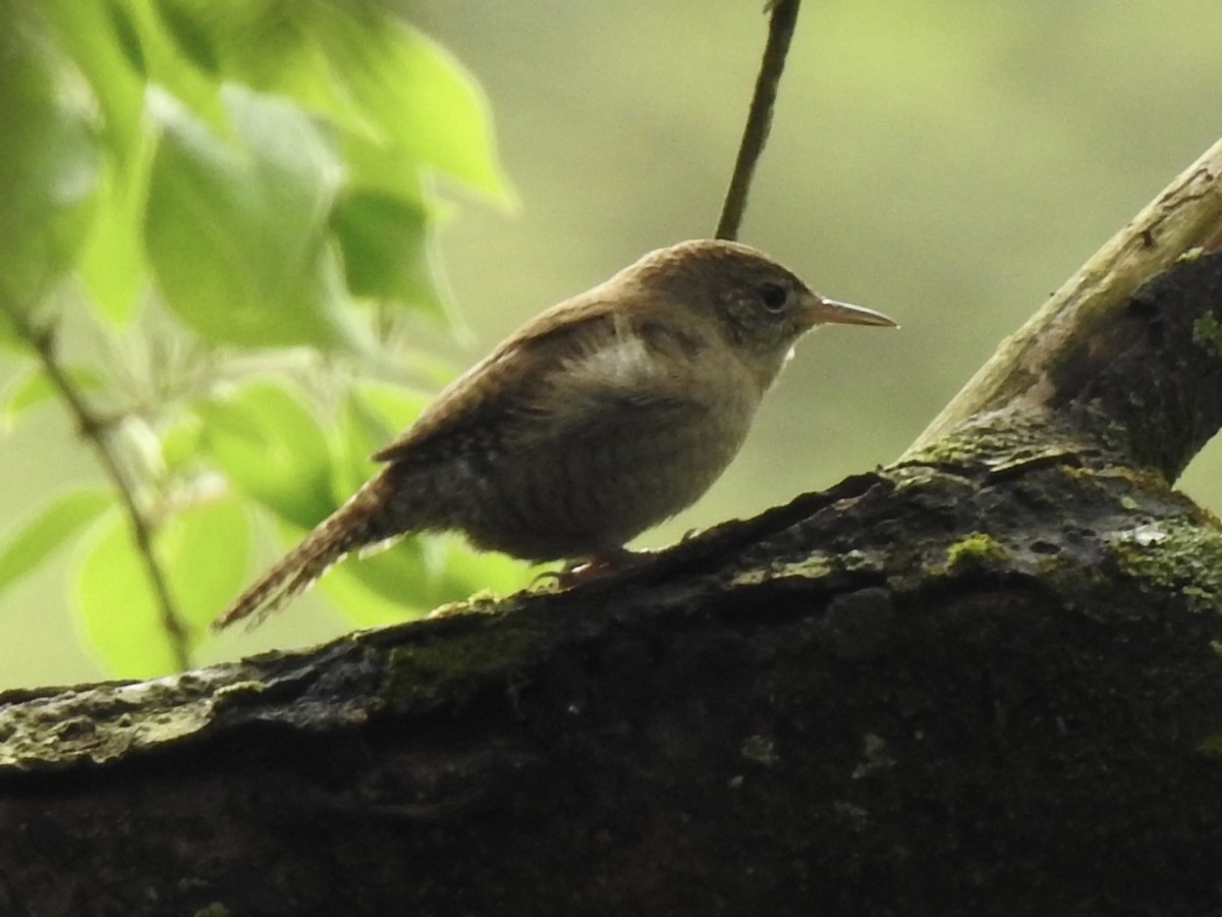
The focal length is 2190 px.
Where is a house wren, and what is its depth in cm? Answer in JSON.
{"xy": [586, 416], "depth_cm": 36.9}
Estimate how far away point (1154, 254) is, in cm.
36.6
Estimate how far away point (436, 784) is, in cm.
30.1
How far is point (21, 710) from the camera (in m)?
0.313
